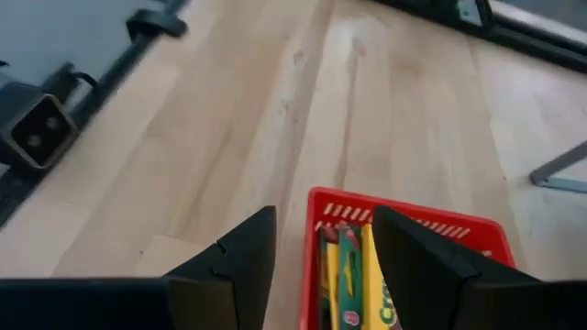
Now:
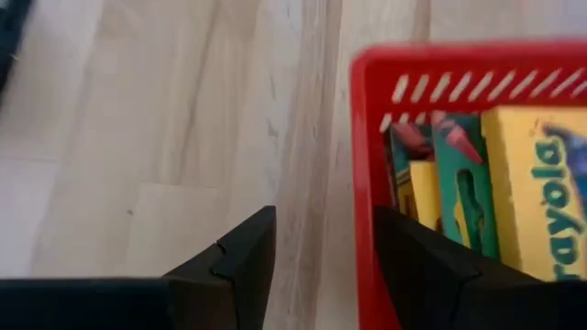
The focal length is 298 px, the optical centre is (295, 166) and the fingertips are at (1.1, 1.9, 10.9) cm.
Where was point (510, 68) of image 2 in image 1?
[374, 205]
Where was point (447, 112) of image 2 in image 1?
[347, 222]
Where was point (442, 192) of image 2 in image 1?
[340, 260]
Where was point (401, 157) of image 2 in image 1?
[323, 242]
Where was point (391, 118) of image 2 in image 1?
[321, 223]
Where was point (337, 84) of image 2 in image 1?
[291, 198]
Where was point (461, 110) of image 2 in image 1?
[354, 223]
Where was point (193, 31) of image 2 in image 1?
[210, 146]
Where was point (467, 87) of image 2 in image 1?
[358, 213]
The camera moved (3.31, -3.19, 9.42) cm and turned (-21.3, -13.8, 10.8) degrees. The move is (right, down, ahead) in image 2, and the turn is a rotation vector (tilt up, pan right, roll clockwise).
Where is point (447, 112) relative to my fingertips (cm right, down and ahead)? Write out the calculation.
Same point in image 1: (347, 222)
Lens distortion: small
Corrected for the turn = (347, 222) rotated by (21.3, 13.8, -10.8) degrees = (426, 91)
Disparity in x = 426 - 447 = -21 px
Pixels from centre = 426 - 295 = 131 px
Depth = (focal length · move right - pixels from centre · move ahead) / disparity = (298 · 3.31 - 131 · 9.42) / (-21) = (986.38 - 1234.02) / (-21) = -247.64 / (-21) = 11.8 cm
Right of the camera = (x - centre x) · depth / focal length = (447 - 295) · 11.8 / 298 = 6.0 cm
Down from the camera = (y - centre y) · depth / focal length = (112 - 166) · 11.8 / 298 = -2.1 cm
From the fingertips = (right, down, depth) - fingertips = (6.0, -2.1, 11.8) - (1.1, 1.9, 10.9) = (4.9, -4.0, 0.9) cm
Between the fingers? no
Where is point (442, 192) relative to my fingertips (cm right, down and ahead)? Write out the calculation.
Same point in image 1: (340, 260)
Lens distortion: small
Corrected for the turn = (340, 260) rotated by (21.3, 13.8, -10.8) degrees = (422, 132)
Disparity in y = 132 - 192 = -60 px
Pixels from centre = 132 - 166 = -34 px
Depth = (focal length · move down - pixels from centre · move ahead) / disparity = (298 · (-3.19) - (-34) · 9.42) / (-60) = (-950.62 - (-320.28)) / (-60) = -630.34 / (-60) = 10.5 cm
Right of the camera = (x - centre x) · depth / focal length = (442 - 295) · 10.5 / 298 = 5.2 cm
Down from the camera = (y - centre y) · depth / focal length = (192 - 166) · 10.5 / 298 = 0.9 cm
From the fingertips = (right, down, depth) - fingertips = (5.2, 0.9, 10.5) - (1.1, 1.9, 10.9) = (4.1, -1.0, -0.4) cm
Between the fingers? maybe
